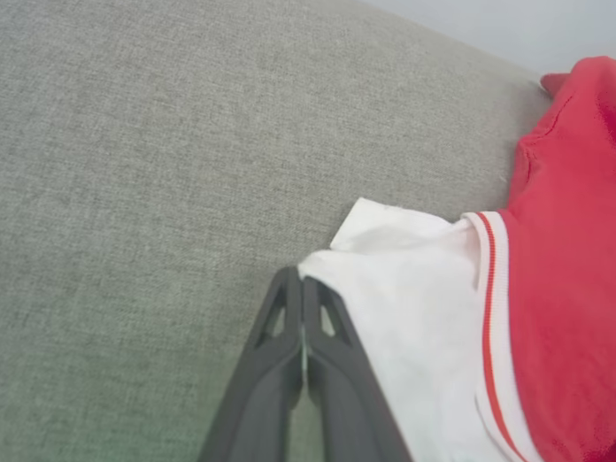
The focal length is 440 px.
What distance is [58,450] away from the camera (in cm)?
11.2

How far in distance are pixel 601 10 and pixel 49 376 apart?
0.650m

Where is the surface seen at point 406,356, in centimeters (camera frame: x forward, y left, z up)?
(14.2, -3.2, -4.0)

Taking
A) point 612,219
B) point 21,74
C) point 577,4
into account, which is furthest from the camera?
point 577,4

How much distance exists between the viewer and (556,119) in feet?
0.822

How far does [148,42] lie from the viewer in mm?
201

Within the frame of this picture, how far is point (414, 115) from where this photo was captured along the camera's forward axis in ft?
0.738

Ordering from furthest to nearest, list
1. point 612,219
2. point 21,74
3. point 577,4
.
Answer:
point 577,4
point 612,219
point 21,74

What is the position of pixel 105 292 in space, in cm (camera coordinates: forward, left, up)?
(13.3, 6.2, -1.9)

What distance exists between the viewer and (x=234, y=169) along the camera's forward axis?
172mm

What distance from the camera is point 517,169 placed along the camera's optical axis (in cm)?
22.6

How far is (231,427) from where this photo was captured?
62 millimetres

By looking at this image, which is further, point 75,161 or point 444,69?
point 444,69

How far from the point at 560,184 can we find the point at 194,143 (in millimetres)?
186

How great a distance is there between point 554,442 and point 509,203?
106 mm

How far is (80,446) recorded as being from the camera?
11.4 centimetres

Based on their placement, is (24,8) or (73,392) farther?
(24,8)

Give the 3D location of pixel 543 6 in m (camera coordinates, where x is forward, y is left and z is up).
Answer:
(0.500, -0.285, 0.271)

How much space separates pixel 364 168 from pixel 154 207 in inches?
3.58

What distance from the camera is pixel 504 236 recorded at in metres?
0.184

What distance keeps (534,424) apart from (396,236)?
79mm

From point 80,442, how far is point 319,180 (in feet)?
0.396
